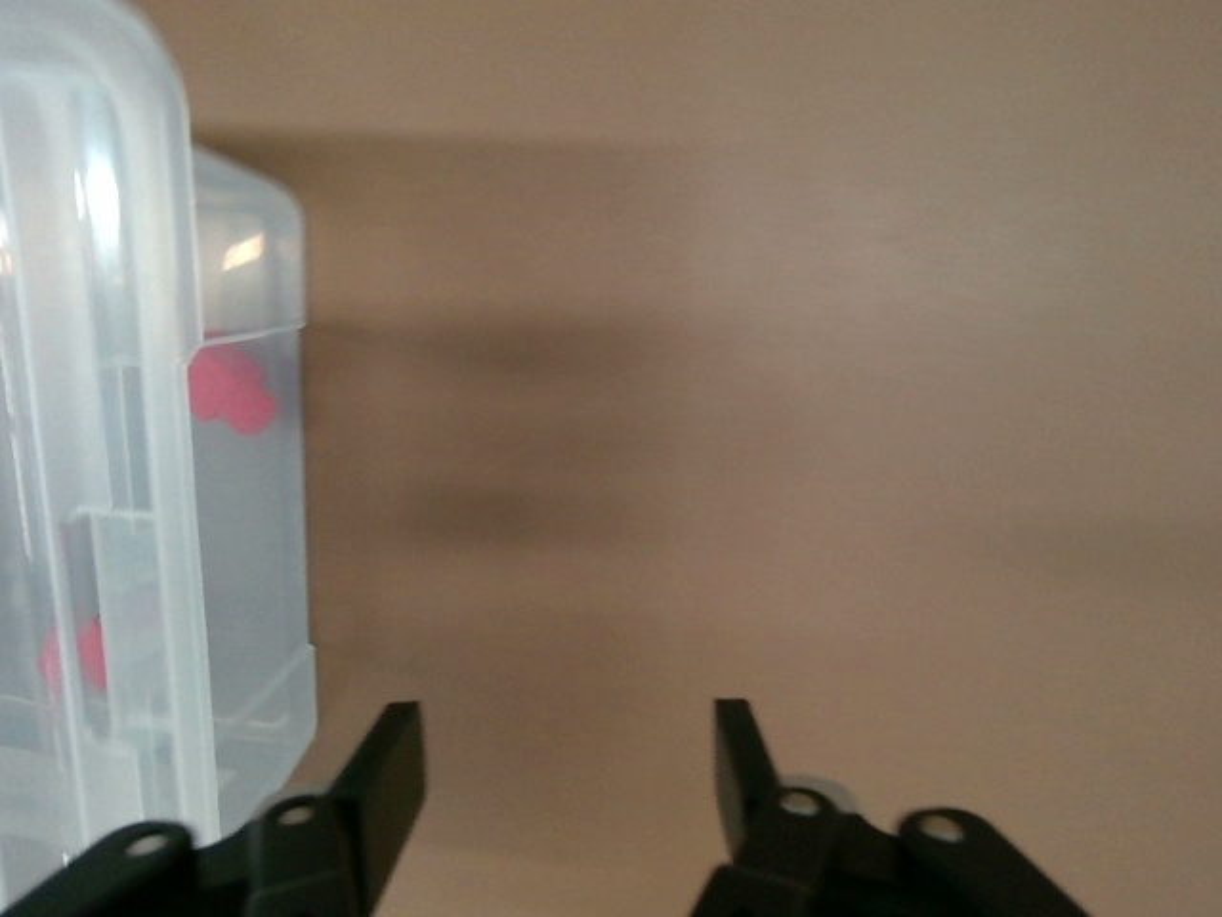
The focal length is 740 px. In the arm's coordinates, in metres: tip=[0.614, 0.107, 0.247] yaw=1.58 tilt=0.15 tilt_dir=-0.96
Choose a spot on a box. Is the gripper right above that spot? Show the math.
Box: pixel (159, 658)
Where the gripper would land: (645, 483)
Offset right in the image ≈ -0.159 m
Offset up in the image ≈ -0.026 m
Image right, in the arm's axes = (cos(yaw), sin(yaw)) = (cos(1.58), sin(1.58)) = (-0.009, 1.000)
Image up, in the arm's axes = (-sin(yaw), cos(yaw)) = (-1.000, -0.009)
Move = offset right × image right + offset up × image up = -0.159 × (-0.009, 1.000) + (-0.026) × (-1.000, -0.009) = (0.027, -0.159) m
Target = tip + move = (0.614, 0.107) + (0.027, -0.159) = (0.641, -0.052) m
Length of the move = √(0.027² + (-0.159)²) = 0.161 m
Lined up (within 0.02 m)? 0.161 ≥ 0.02, so no
